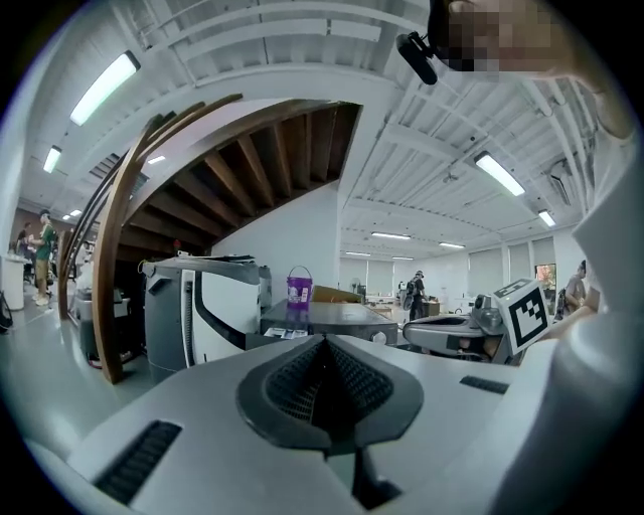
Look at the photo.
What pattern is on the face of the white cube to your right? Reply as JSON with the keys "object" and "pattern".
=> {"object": "white cube", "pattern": "black and white square marker"}
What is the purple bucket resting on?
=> The purple bucket is on top of a dark grey, flat-topped surface.
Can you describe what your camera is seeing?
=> A fisheye view of a bright indoor workspace with a wooden staircase, grey and white equipment, a bucket and several people around the room.
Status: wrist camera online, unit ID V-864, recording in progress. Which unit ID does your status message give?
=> Unit ID V-864
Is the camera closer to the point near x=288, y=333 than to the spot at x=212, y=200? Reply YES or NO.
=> YES
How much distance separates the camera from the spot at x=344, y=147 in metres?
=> 1.59m
